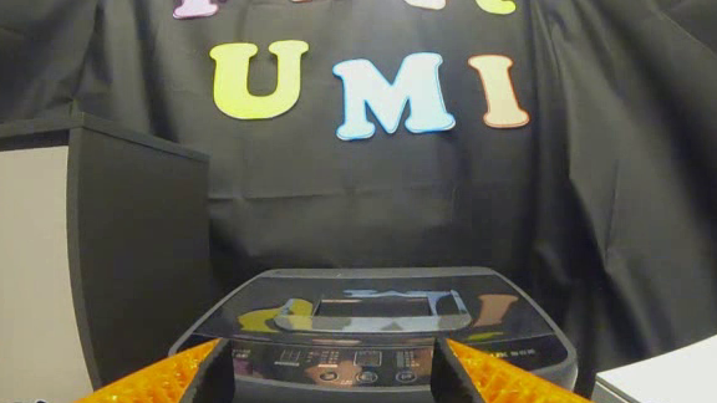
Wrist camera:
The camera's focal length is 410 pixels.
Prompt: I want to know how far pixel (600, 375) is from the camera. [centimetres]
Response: 40.5 centimetres

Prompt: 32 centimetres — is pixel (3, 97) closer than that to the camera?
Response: no

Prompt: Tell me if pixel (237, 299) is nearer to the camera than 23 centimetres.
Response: no

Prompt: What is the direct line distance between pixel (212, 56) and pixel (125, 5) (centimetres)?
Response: 46.7 centimetres

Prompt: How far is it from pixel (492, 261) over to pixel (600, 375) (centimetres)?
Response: 74.4 centimetres

